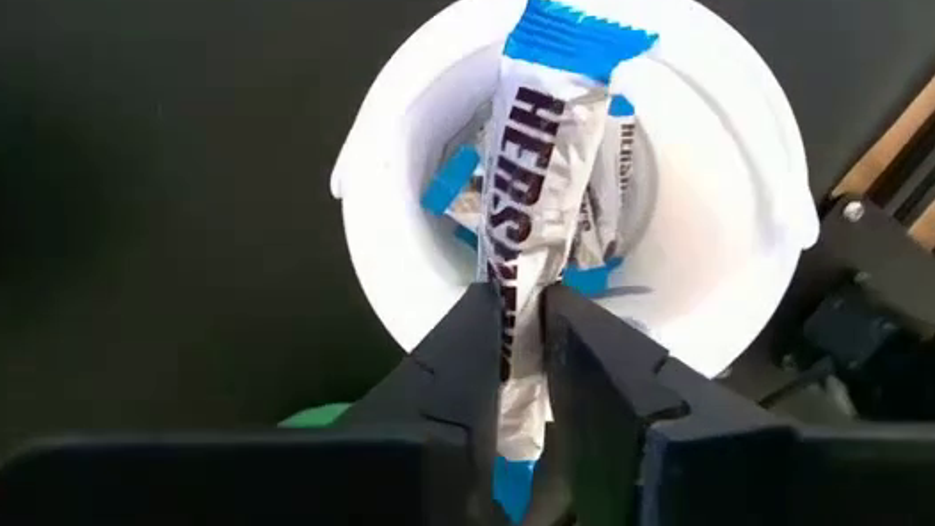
(1) Approaching the round white plastic cup at pixel 383,226 to sweep it apart from the wrapped candy bar at pixel 534,226: come at it from the left or right, in camera terms? Return JSON.
Solution: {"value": "right"}
(2) Suppose the round white plastic cup at pixel 383,226 and the wrapped candy bar at pixel 534,226 traded spots. Would the round white plastic cup at pixel 383,226 then be nearer the camera than the wrapped candy bar at pixel 534,226? Return JSON.
Solution: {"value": "yes"}
(3) Sweeping across the image from its right edge, which of the wrapped candy bar at pixel 534,226 or the round white plastic cup at pixel 383,226 would the gripper draw level with first? Return JSON.
Solution: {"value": "the wrapped candy bar"}
